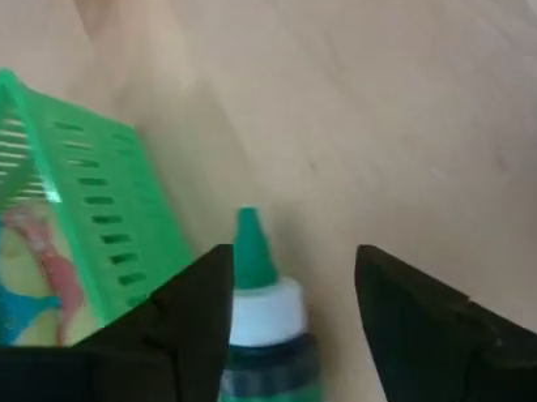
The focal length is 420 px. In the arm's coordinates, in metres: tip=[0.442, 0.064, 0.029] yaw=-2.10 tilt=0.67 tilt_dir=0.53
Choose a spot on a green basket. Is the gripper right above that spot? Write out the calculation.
Green basket: pixel (56, 200)
Going straight down, the gripper lands at: (342, 247)
Offset right in the picture ~ -0.062 m
Offset up in the picture ~ 0.016 m
Picture right, in the arm's axes = (cos(yaw), sin(yaw)) = (cos(-2.10), sin(-2.10)) = (-0.505, -0.863)
Picture up, in the arm's axes = (-sin(yaw), cos(yaw)) = (0.863, -0.505)
Move = offset right * picture right + offset up * picture up = -0.062 * (-0.505, -0.863) + 0.016 * (0.863, -0.505) = (0.045, 0.045) m
Target = tip + move = (0.442, 0.064) + (0.045, 0.045) = (0.487, 0.109) m
Distance to move = sqrt(0.045**2 + 0.045**2) = 0.064 m
Lined up (within 0.02 m)? 0.064 >= 0.02, so no
